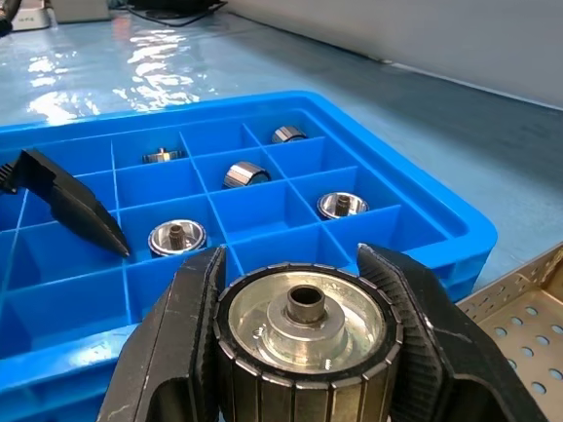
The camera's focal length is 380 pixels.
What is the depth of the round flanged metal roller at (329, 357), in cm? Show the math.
Real span ≈ 3.0 cm
Endpoints: (218, 357), (396, 357)
Span in the image = 396 - 218 = 178 px
Depth = focal length × real span / span in the image = 380 × 3.0 / 178 = 6.4 cm
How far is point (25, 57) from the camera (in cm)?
65.6
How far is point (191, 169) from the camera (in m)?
0.267
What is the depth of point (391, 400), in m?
0.071
